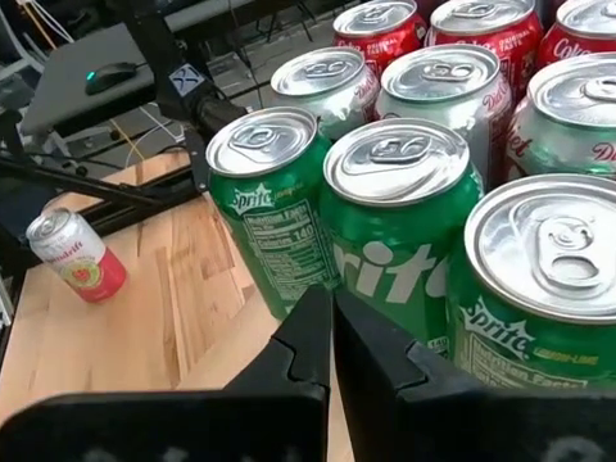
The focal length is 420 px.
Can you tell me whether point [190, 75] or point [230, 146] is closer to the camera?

Point [230, 146]

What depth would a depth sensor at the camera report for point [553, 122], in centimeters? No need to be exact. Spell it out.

Sixteen centimetres

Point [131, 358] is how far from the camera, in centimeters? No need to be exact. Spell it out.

Forty-seven centimetres

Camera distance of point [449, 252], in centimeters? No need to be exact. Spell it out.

Fifteen centimetres

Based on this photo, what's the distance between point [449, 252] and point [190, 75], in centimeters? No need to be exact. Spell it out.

Fifty centimetres

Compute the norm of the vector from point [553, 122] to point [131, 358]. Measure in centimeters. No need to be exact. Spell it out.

Forty-seven centimetres

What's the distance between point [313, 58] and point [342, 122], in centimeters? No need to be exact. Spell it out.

Five centimetres

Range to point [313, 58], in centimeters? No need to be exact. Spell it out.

Twenty-four centimetres

